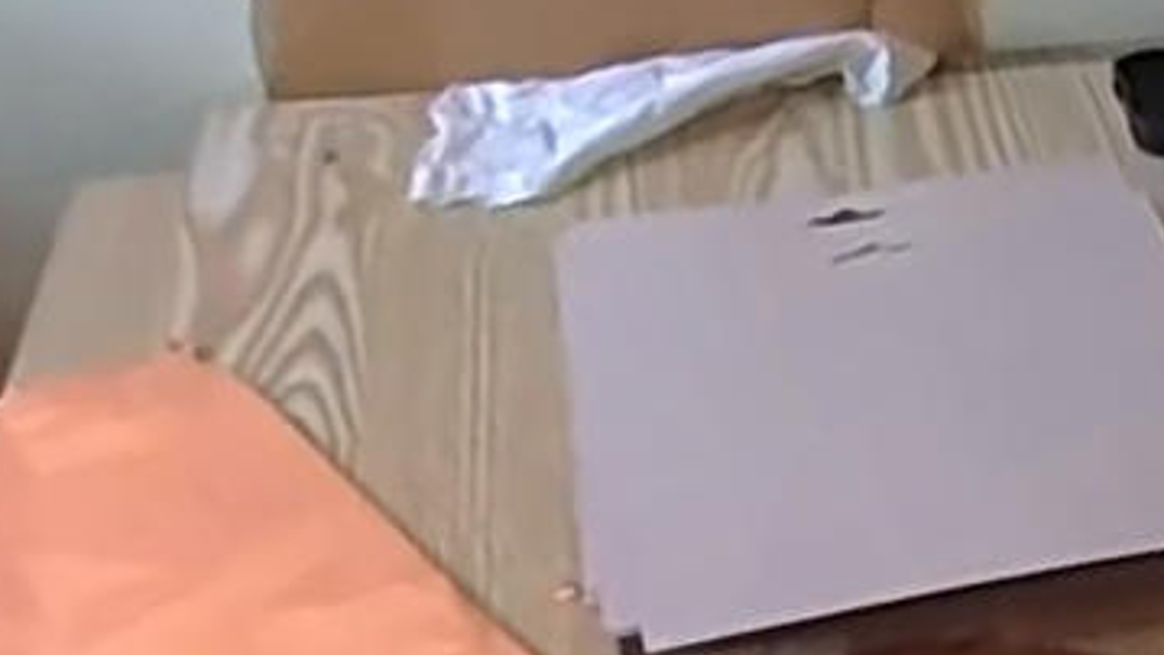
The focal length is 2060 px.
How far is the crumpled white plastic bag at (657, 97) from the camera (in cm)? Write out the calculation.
Endpoints: (416, 156), (921, 81)
True size ≈ 19.4 cm
Size in the image = sqrt((921 - 416)^2 + (156 - 81)^2) = 511 px
Distance from the camera = focal length * true size / size in the image = 2060 * 19.4 / 511 = 78.2 cm
